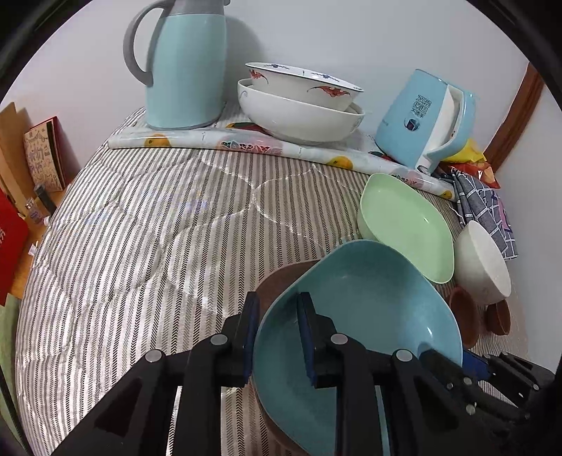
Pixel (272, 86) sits 21.5 cm from the camera.
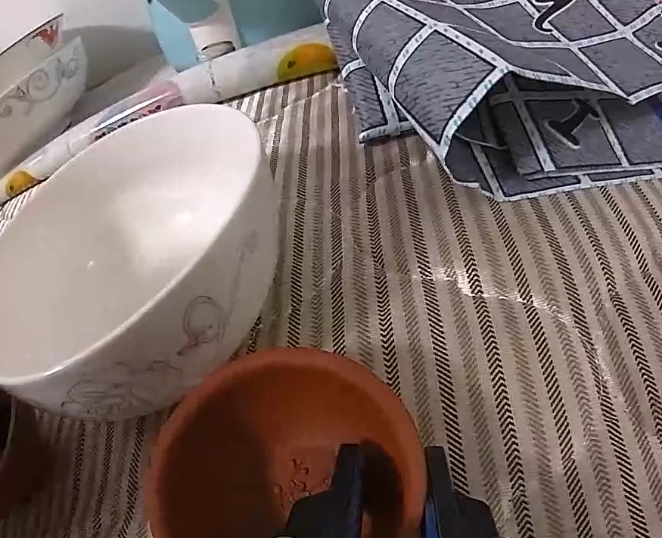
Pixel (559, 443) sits 11.2 cm from the camera.
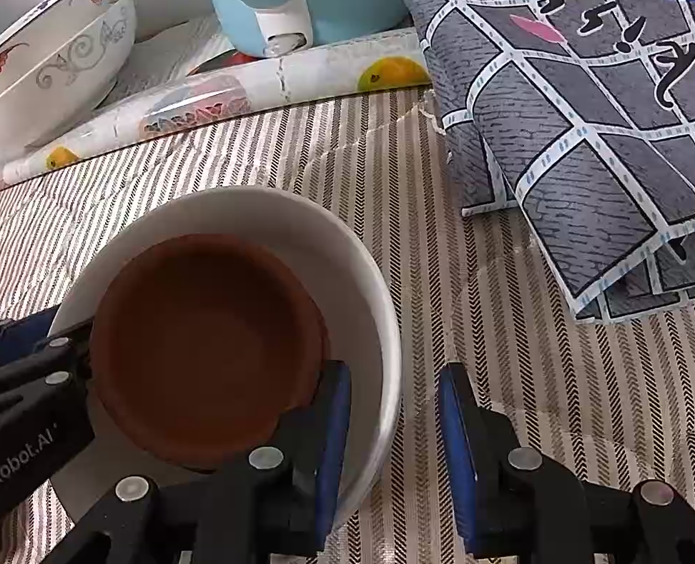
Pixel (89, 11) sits 25.3 cm from the camera.
